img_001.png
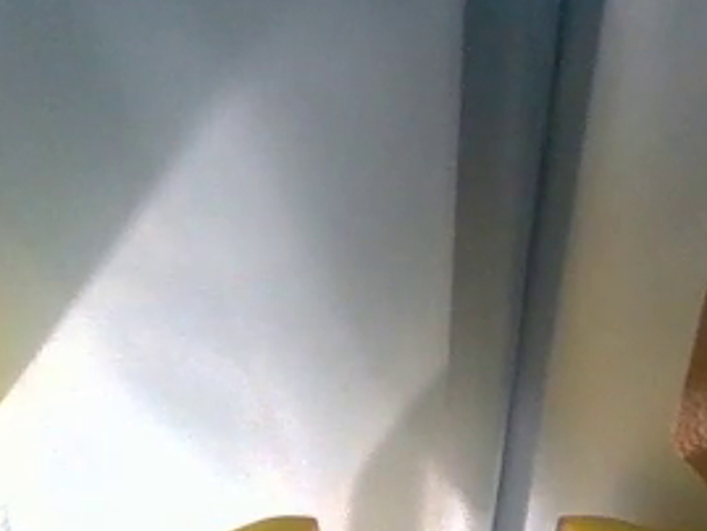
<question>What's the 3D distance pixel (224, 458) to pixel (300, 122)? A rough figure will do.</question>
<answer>38 mm</answer>
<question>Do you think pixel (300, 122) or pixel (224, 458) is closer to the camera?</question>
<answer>pixel (300, 122)</answer>
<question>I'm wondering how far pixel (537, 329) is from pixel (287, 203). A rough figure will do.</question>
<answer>24 mm</answer>
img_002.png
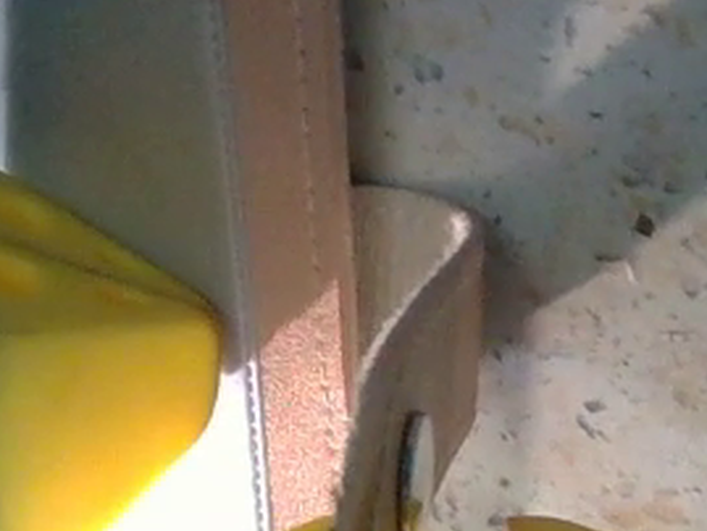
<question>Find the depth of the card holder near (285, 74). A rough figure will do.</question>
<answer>106 mm</answer>
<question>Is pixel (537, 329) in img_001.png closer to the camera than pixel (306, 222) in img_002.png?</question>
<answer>yes</answer>
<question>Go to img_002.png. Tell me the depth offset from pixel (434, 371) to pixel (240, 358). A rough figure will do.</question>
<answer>29 mm</answer>
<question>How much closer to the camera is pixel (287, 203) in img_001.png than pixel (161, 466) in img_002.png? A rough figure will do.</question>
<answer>30 mm</answer>
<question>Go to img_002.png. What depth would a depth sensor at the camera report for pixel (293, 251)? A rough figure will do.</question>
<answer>114 mm</answer>
